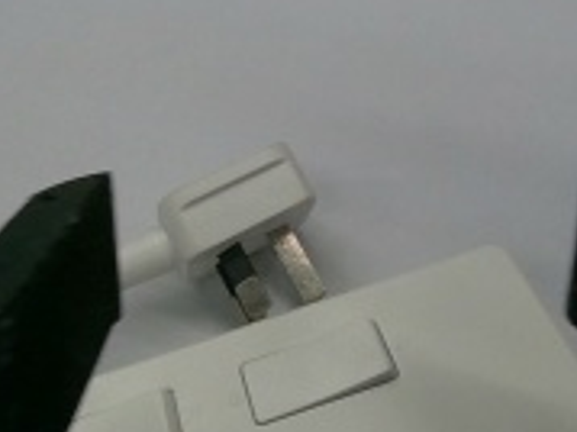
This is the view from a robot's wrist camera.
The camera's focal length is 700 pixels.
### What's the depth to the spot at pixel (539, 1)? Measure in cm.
Around 24.5 centimeters.

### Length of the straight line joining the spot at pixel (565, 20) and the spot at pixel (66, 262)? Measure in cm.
roughly 21.1 centimeters

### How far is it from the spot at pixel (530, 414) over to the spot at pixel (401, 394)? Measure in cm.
They're about 2.4 centimeters apart.

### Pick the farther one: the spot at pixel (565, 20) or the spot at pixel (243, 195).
The spot at pixel (565, 20) sits farther back.

